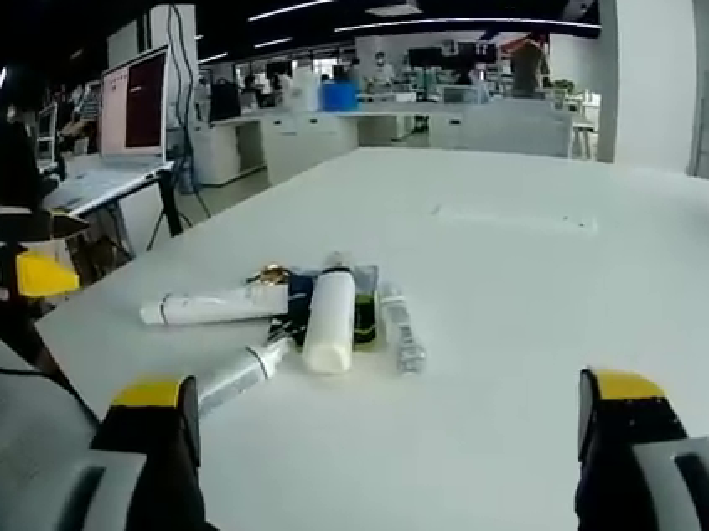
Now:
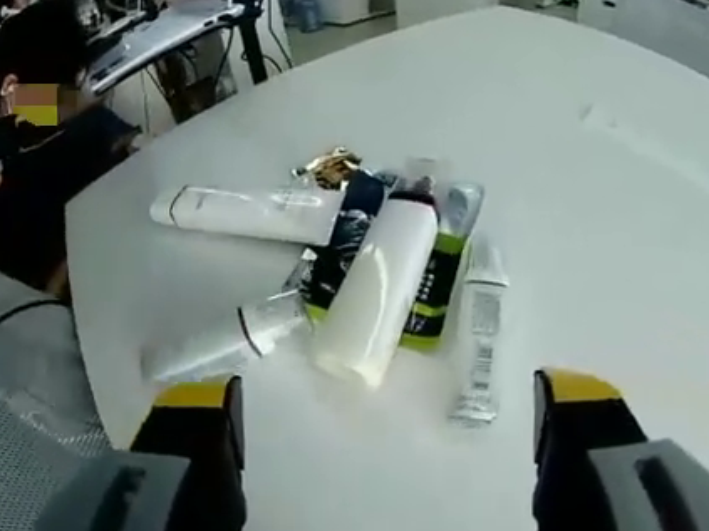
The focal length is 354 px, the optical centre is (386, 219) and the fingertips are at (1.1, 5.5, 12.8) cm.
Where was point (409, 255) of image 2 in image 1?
[344, 296]
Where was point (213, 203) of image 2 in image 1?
[195, 301]
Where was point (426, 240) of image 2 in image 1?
[351, 290]
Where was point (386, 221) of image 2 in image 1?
[323, 284]
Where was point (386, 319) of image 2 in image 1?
[343, 325]
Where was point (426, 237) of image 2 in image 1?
[351, 288]
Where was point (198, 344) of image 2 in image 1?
[224, 370]
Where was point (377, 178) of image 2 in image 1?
[305, 276]
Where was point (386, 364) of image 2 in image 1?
[350, 352]
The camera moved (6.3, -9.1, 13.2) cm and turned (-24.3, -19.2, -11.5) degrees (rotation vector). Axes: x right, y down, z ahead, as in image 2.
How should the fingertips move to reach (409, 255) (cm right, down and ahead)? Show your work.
Same point in image 1: (344, 296)
Lens distortion: small
Corrected for the turn = (344, 296) rotated by (24.3, 19.2, 11.5) degrees = (466, 145)
Shift in y = 145 − 255 = -110 px
Pixels from centre = 145 − 219 = -74 px
Depth = (focal length × move down − pixels from centre × move ahead) / shift = (354 × (-9.1) − (-74) × 13.2) / (-110) = (-3221.4 − (-976.8)) / (-110) = -2244.6 / (-110) = 20.4 cm
Right of the camera = (x − centre x) × depth / focal length = (409 − 386) × 20.4 / 354 = 1.3 cm
Down from the camera = (y − centre y) × depth / focal length = (255 − 219) × 20.4 / 354 = 2.1 cm
Offset = (right, down, depth) − fingertips = (1.3, 2.1, 20.4) − (1.1, 5.5, 12.8) = (0.2, -3.4, 7.6) cm
Would the fingertips close on that exact spot? no
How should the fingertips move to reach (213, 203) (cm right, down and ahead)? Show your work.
Same point in image 1: (195, 301)
Lens distortion: too large to triangulate
Estimated depth ≈ 27.7 cm
Right of the camera ≈ -14.8 cm
Down from the camera ≈ -1.4 cm
Offset = (right, down, depth) − fingertips = (-14.8, -1.4, 27.7) − (1.1, 5.5, 12.8) = (-15.9, -6.9, 14.9) cm
Would the fingertips close on that exact spot? no
